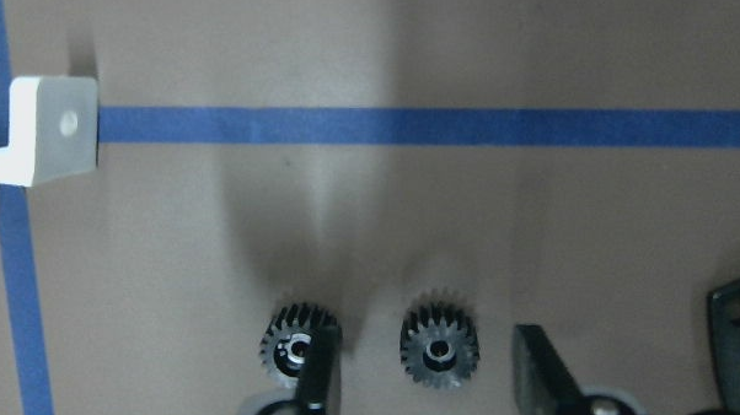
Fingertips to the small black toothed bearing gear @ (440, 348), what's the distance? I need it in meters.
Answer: ~0.005 meters
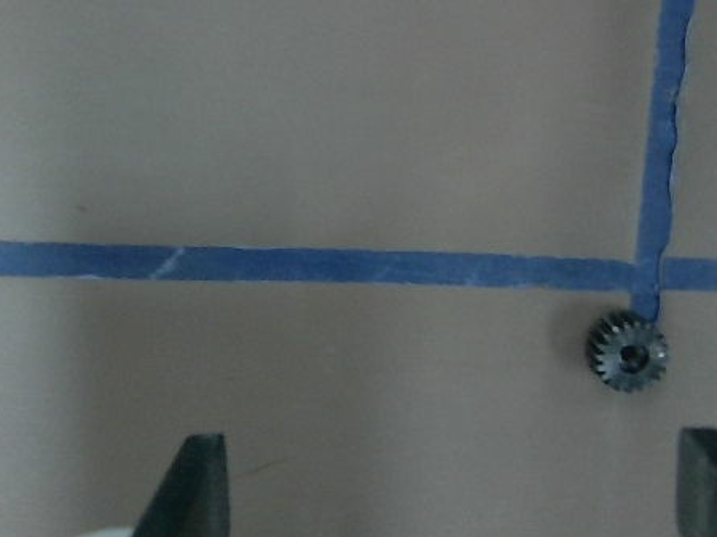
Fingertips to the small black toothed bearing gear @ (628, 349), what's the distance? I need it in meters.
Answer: ~0.082 meters
